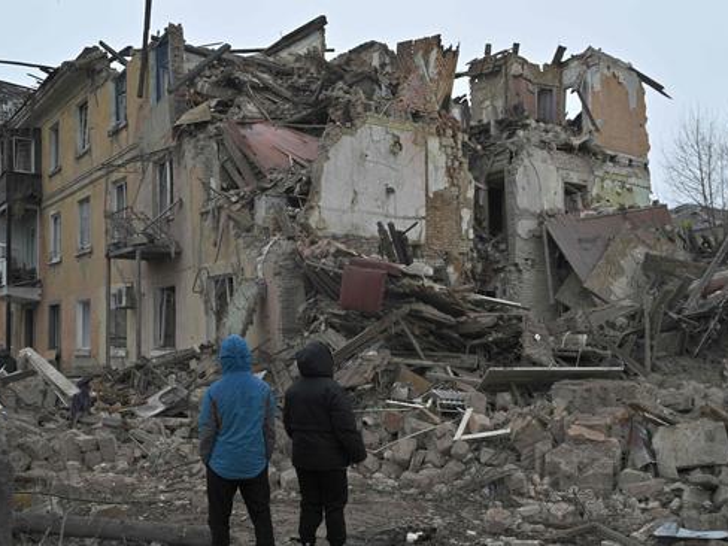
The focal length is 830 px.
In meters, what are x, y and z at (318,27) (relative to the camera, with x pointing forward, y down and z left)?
(19.78, -5.86, 1.09)

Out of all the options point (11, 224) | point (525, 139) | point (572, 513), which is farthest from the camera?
point (11, 224)

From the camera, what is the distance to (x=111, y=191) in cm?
2104

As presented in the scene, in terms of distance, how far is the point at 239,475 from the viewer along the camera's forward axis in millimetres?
5028

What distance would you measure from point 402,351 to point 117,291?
9.98m

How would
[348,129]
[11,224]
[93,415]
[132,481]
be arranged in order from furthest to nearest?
[11,224], [348,129], [93,415], [132,481]

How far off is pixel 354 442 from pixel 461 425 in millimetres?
4329

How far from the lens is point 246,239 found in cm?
1500

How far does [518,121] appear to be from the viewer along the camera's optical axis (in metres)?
19.7

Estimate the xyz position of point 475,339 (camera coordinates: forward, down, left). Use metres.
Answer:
(13.24, 1.06, -1.78)

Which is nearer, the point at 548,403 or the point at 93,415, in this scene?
the point at 548,403

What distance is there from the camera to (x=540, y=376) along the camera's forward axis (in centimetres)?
1127

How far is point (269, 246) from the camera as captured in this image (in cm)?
1446

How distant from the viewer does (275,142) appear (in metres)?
16.1

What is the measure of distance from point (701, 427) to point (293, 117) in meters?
11.2

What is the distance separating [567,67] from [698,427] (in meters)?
14.7

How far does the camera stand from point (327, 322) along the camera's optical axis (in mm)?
13218

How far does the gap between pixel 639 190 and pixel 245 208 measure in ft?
38.6

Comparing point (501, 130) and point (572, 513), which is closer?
point (572, 513)

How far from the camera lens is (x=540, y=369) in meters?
11.2

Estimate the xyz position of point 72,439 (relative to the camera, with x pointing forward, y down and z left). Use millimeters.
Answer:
(10047, 2012, 3527)

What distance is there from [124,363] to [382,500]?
42.9 ft

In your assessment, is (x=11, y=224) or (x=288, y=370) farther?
(x=11, y=224)
